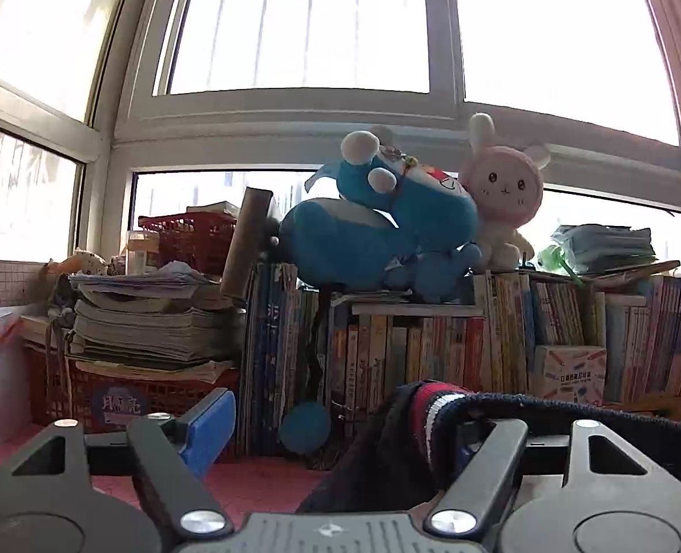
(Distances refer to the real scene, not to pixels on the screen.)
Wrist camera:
<question>Report the point-to-point distance between the point at (15, 467) and the point at (529, 143).</question>
<answer>About 88.1cm apart.</answer>
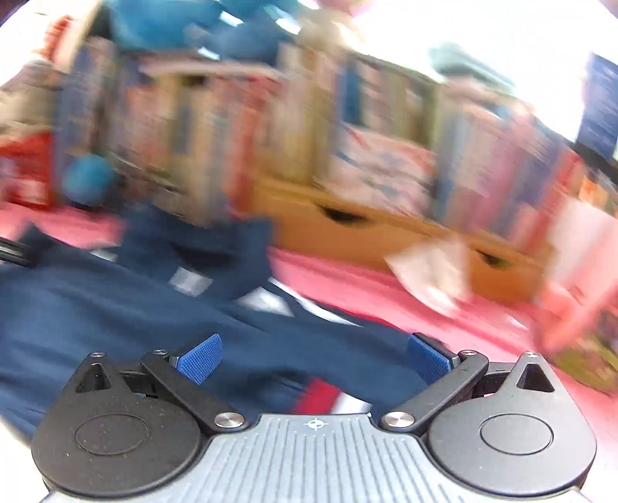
<question>Report the point-to-point distance between the point at (274, 190) and the point at (155, 369).</question>
<answer>About 31.0cm apart.</answer>
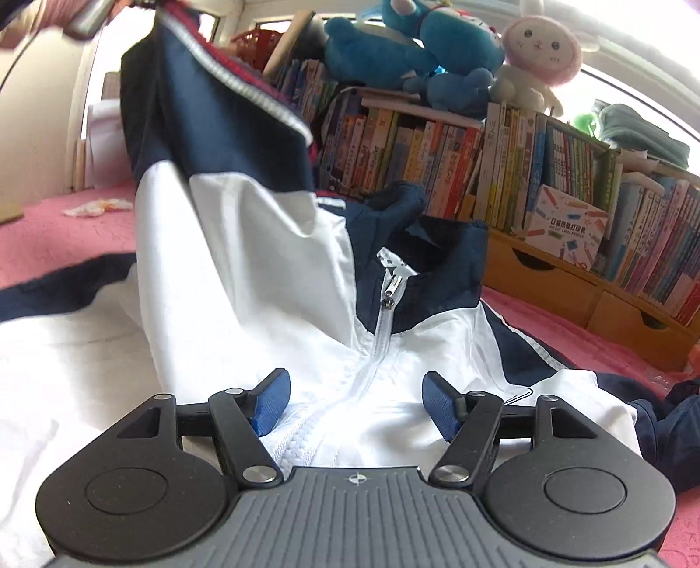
<question>Report the point-to-point distance between the point at (453, 83) and the point at (573, 282).</question>
<answer>About 35.7cm apart.</answer>
